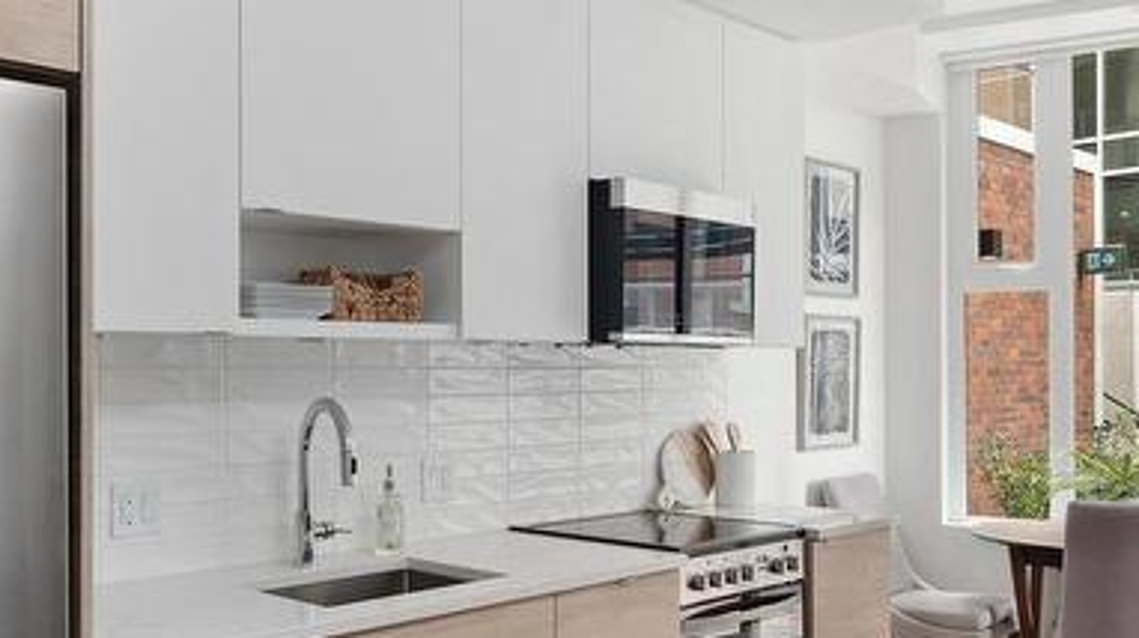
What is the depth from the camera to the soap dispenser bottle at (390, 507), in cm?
322.1
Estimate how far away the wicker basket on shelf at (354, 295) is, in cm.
303.1
